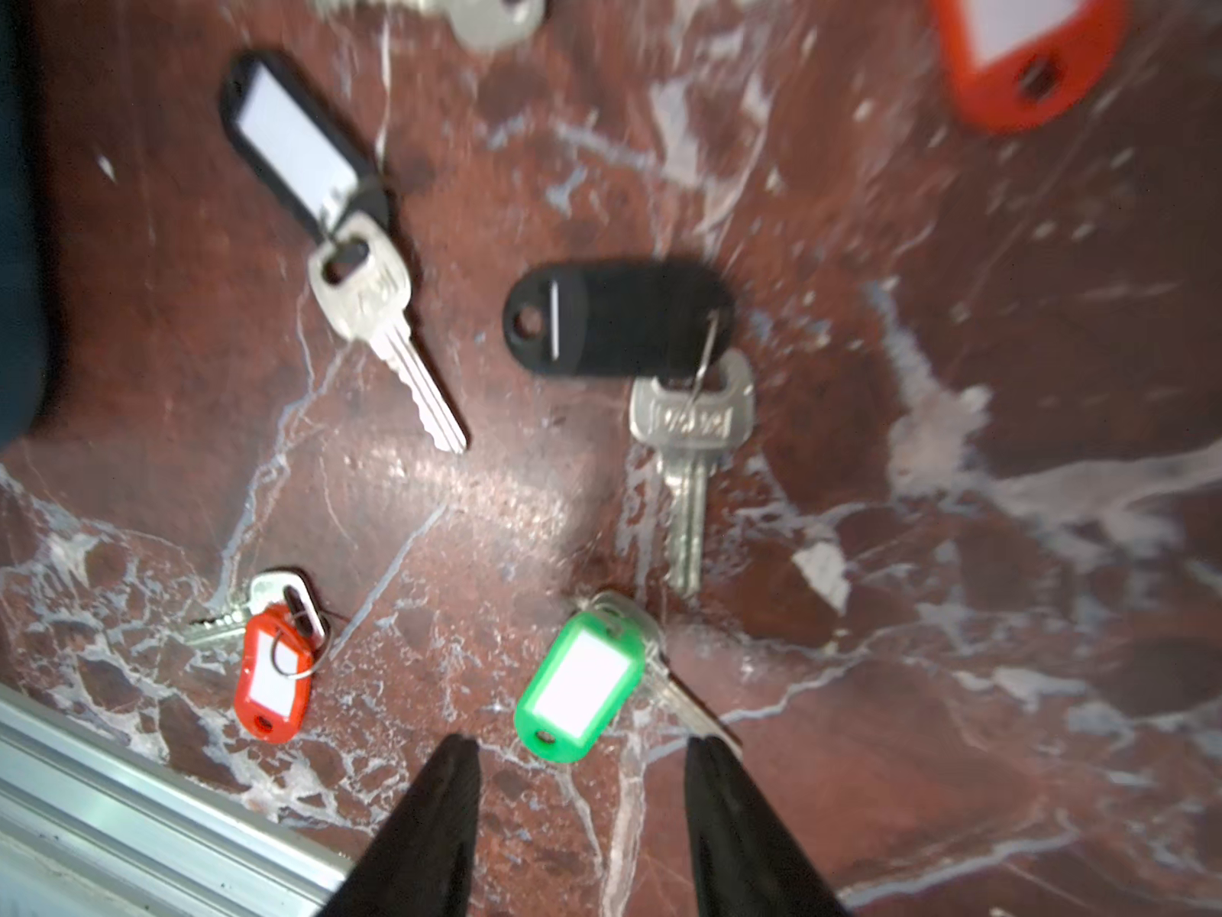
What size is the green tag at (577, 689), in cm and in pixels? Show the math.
Real size ≈ 4.0 cm
Edge pixels: (535, 753), (625, 619)
Size in pixels = √((625 - 535)² + (753 - 619)²) = 161 px
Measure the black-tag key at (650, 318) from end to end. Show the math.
Real size ≈ 4.9 cm
Edge pixels: (503, 318), (733, 318)
Size in pixels = 733 - 503 = 230 px
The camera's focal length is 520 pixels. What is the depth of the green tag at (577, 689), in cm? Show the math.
Distance = focal length × real size / size in pixels = 520 × 4.0 / 161 = 12.9 cm
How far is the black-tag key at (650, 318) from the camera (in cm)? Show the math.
Distance = focal length × real size / size in pixels = 520 × 4.9 / 230 = 11.1 cm
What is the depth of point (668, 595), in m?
0.12
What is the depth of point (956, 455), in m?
0.10
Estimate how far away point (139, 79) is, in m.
0.12
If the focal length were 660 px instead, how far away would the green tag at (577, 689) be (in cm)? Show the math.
Distance = focal length × real size / size in pixels = 660 × 4.0 / 161 = 16.4 cm
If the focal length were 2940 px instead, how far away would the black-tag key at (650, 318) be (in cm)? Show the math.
Distance = focal length × real size / size in pixels = 2940 × 4.9 / 230 = 62.6 cm
